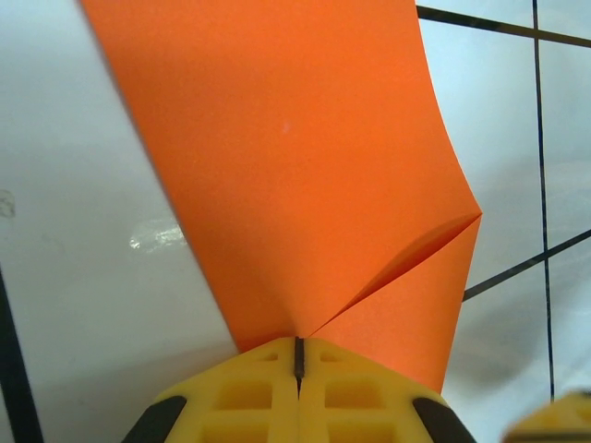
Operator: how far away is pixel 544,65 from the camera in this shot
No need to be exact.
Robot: 16 centimeters.
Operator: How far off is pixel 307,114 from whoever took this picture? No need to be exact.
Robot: 10 centimeters.
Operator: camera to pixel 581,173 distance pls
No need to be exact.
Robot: 19 centimeters.
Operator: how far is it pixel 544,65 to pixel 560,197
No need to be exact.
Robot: 6 centimeters.
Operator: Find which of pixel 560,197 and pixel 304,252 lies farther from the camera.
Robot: Pixel 560,197.
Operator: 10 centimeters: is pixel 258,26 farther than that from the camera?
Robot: No.
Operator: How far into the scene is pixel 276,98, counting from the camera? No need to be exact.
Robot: 9 centimeters.
